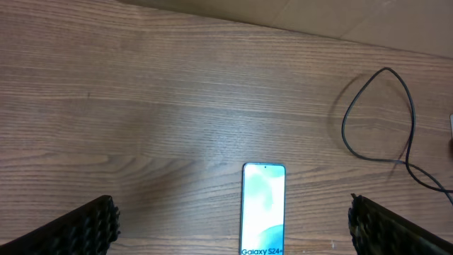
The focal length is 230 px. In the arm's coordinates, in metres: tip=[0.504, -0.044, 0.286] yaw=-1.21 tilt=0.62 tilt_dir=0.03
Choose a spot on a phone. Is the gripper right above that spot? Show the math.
Phone: at (263, 179)
Going straight down, the gripper lands at: (187, 169)
Offset right in the image ≈ 0.128 m
Offset up in the image ≈ -0.016 m
Image right, in the arm's axes = (cos(yaw), sin(yaw)) = (cos(-1.21), sin(-1.21)) = (0.353, -0.936)
Image up, in the arm's axes = (-sin(yaw), cos(yaw)) = (0.936, 0.353)
Move = offset right * image right + offset up * image up = 0.128 * (0.353, -0.936) + (-0.016) * (0.936, 0.353) = (0.030, -0.125) m
New position = tip + move = (0.504, -0.044) + (0.030, -0.125) = (0.534, -0.169) m
Distance to move = sqrt(0.030^2 + (-0.125)^2) = 0.129 m
Lined up (within 0.02 m)? 0.129 >= 0.02, so no
